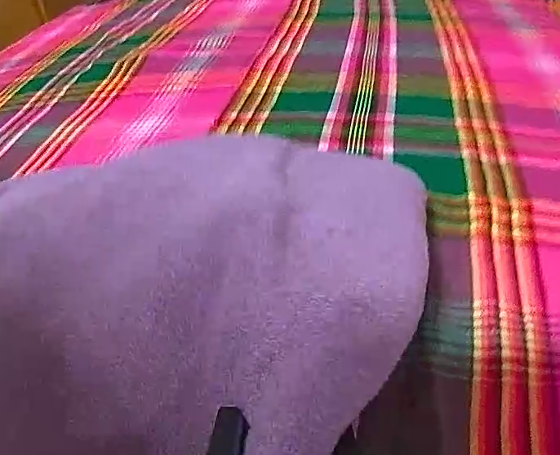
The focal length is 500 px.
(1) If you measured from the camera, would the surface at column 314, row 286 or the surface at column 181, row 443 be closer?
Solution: The surface at column 181, row 443
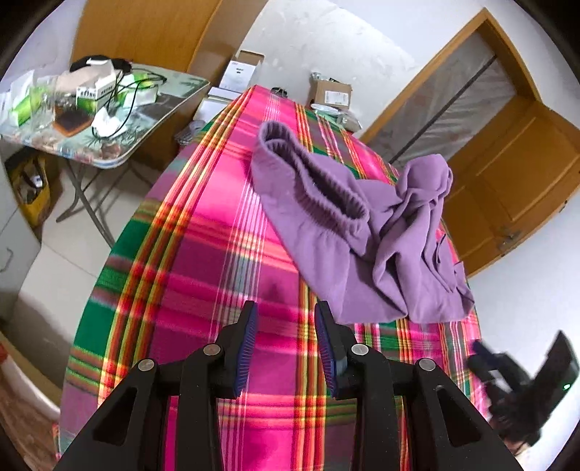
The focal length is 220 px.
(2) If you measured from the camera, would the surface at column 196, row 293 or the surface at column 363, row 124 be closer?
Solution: The surface at column 196, row 293
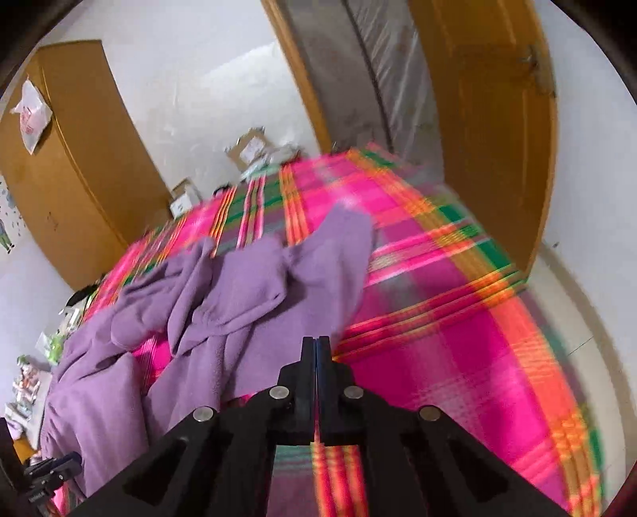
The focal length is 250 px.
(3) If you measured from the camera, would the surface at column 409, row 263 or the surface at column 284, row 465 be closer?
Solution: The surface at column 284, row 465
